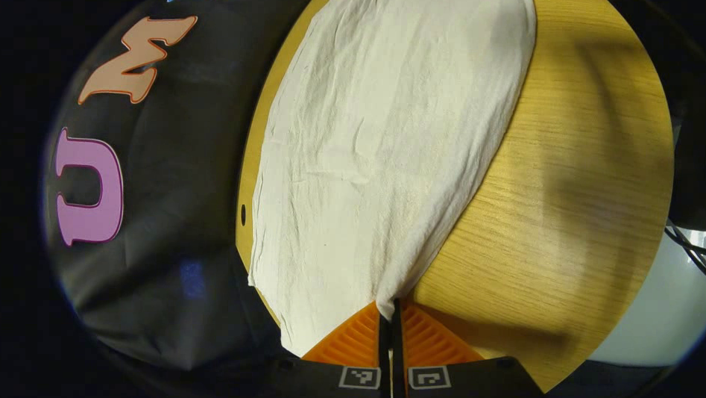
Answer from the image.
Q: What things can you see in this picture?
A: There is a white cloth, a wooden surface, a black and orange gripper, black material with colourful letters, and some dark cables.
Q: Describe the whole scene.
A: A gripper with black and orange fingers is at the edge of a white cloth lying on a light wood surface. To the left is black material with colourful letters on it, and some dark cables and a pale surface show at the right.
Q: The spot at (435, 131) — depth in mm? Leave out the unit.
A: 115
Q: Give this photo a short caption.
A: Gripper at a white cloth on wood
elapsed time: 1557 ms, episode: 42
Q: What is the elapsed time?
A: The elapsed time is 1557 ms.
